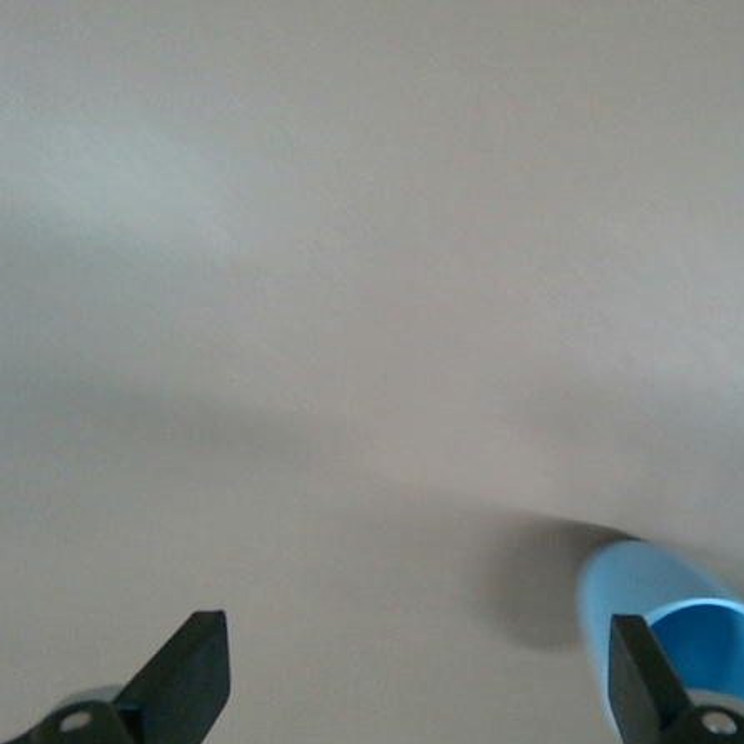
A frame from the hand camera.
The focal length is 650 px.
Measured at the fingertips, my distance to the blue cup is 0.187 meters.
